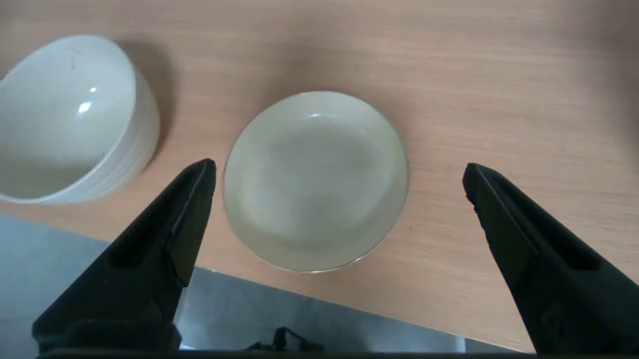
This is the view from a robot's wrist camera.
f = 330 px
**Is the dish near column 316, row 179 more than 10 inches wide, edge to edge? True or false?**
False

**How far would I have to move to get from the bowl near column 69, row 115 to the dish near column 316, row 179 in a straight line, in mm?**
257

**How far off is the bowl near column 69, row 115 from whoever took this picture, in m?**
0.322

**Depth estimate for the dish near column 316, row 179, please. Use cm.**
28.3

